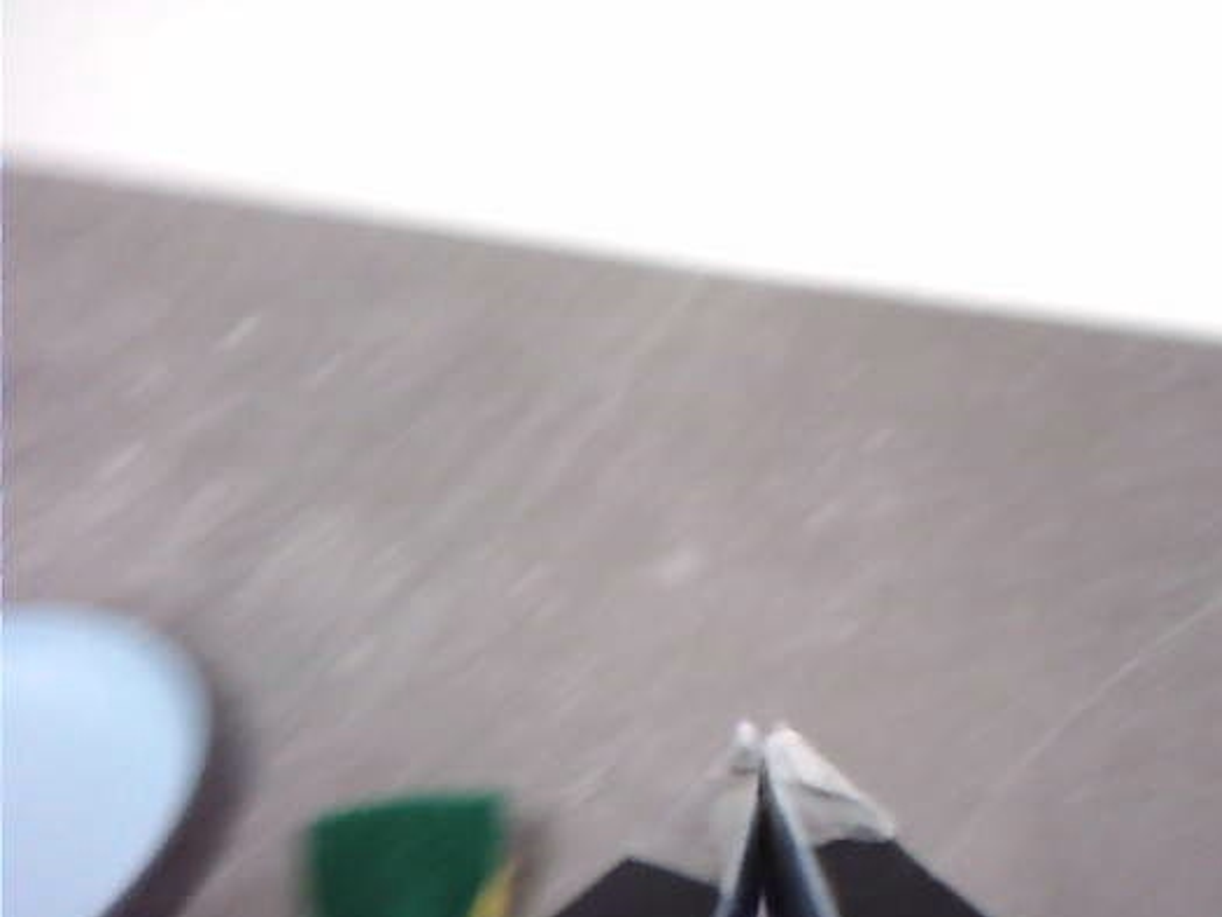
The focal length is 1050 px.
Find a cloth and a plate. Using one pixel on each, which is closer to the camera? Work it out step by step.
Cloth: at (413, 876), depth ~ 35.0 cm
Plate: at (82, 782), depth ~ 41.1 cm
Compare the depths: 35.0 < 41.1
Closer to the camera: cloth
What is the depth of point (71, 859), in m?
0.384
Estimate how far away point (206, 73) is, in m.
0.811
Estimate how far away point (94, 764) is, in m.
0.418
